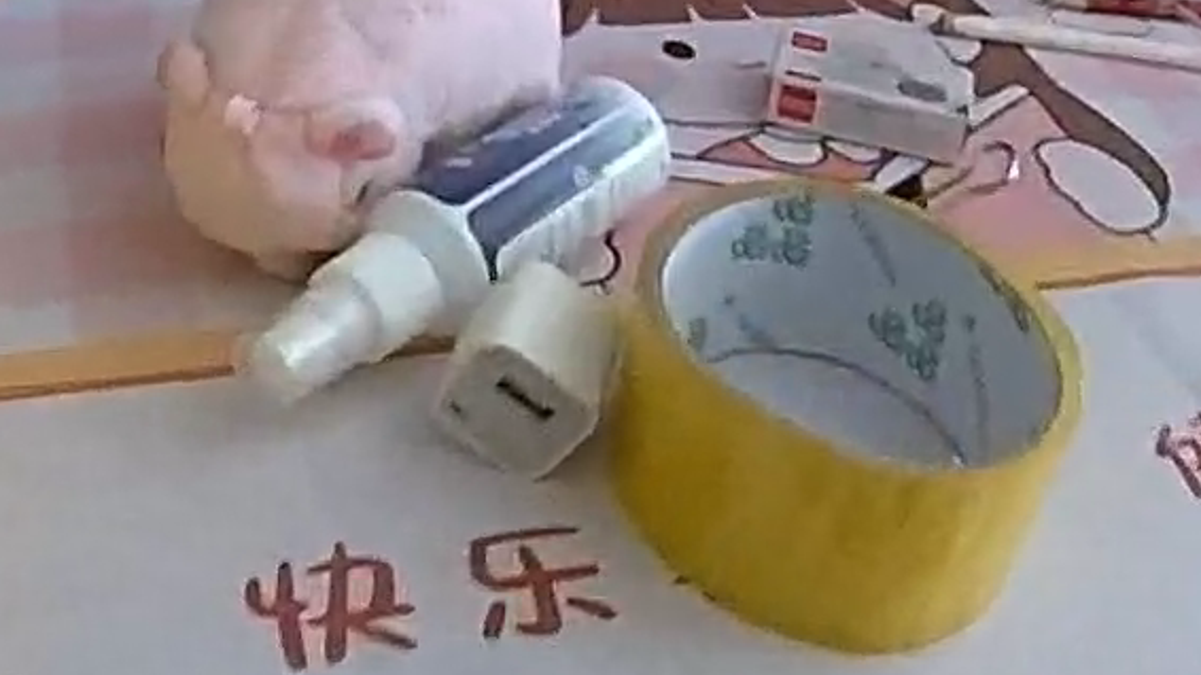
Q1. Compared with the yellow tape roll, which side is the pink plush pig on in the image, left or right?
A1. left

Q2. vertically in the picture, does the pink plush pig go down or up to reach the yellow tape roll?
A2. down

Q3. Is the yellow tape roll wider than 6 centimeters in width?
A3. yes

